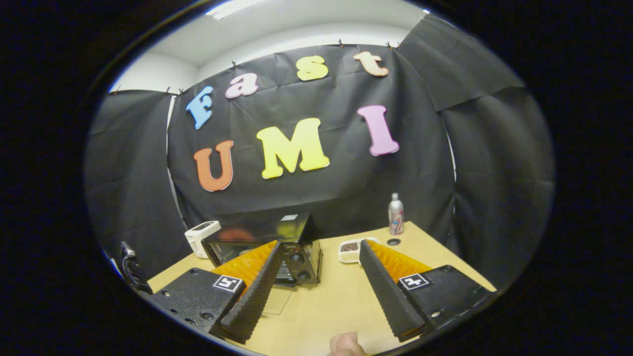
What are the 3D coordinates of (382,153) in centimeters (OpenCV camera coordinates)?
(33.8, -16.7, 77.1)

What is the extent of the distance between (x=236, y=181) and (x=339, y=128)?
0.657 m

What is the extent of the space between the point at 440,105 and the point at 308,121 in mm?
859

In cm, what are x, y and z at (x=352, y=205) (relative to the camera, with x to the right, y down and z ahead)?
(17.7, 13.7, 79.1)

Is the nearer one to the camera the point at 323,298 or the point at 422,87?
the point at 323,298

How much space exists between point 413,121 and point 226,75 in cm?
137.1

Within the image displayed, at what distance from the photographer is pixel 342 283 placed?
1.174 feet

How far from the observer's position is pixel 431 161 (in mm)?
752

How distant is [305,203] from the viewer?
0.803 metres

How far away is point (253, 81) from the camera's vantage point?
0.799 meters

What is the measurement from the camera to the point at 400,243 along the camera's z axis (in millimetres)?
509

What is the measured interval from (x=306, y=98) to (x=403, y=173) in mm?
725

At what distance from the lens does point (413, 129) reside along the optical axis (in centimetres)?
75.9

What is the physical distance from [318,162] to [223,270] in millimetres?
744

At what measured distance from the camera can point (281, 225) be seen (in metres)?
0.470

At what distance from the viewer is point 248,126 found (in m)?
0.815

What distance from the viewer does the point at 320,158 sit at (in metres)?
0.799

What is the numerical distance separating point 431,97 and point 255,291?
1266mm

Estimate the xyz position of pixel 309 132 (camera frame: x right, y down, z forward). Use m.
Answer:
(-0.041, -0.292, 0.802)

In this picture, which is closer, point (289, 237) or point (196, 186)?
point (289, 237)
